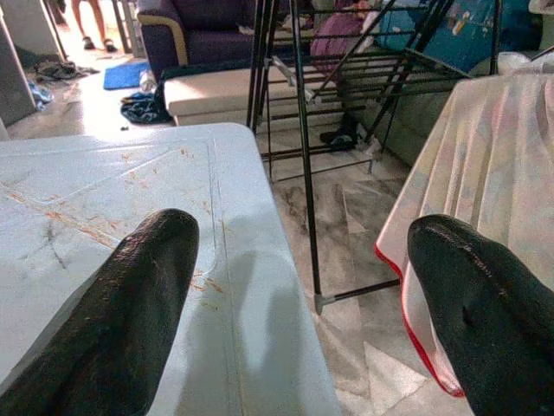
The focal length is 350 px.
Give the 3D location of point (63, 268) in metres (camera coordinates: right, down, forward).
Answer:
(-0.098, 0.027, 0.157)

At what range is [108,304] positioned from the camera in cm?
6.0

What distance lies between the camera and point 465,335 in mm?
76

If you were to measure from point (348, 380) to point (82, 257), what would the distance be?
811 millimetres

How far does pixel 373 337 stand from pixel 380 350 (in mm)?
39

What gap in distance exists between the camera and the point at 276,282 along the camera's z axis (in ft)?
0.528

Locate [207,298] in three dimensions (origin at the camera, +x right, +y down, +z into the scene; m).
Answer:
(-0.032, 0.039, 0.153)

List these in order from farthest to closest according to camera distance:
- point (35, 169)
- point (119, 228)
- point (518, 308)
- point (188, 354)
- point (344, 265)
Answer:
point (344, 265) → point (35, 169) → point (119, 228) → point (188, 354) → point (518, 308)

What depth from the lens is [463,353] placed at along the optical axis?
77mm

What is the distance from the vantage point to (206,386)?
0.122 m

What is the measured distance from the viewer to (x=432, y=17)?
1.159m

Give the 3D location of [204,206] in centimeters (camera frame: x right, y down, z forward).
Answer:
(-4.5, -0.1, 20.8)

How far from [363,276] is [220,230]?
98.6 cm

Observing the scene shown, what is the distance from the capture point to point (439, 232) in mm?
89

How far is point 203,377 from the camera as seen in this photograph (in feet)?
0.410

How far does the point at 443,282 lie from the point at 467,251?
0.011m

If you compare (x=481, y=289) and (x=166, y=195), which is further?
(x=166, y=195)

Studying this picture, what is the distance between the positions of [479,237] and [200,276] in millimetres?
119

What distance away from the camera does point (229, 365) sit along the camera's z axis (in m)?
0.129

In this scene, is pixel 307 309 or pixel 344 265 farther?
pixel 344 265

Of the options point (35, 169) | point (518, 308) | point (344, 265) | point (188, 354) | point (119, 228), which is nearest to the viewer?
point (518, 308)

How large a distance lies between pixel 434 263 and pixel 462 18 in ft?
4.646

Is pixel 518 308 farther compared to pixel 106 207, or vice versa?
pixel 106 207
